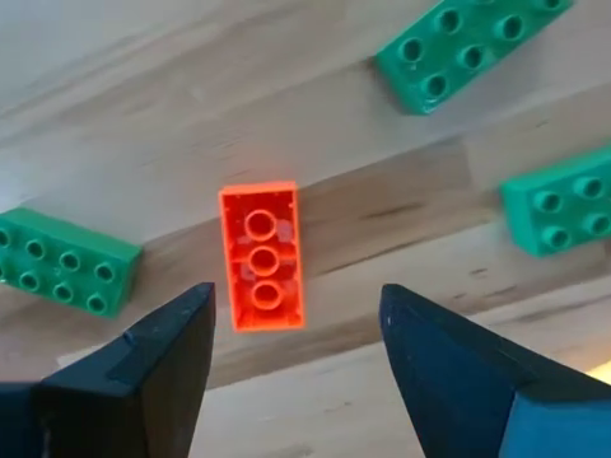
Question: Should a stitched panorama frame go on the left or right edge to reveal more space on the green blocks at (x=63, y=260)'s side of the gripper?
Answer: left

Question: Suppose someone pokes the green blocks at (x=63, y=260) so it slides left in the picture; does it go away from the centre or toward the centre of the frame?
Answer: away from the centre

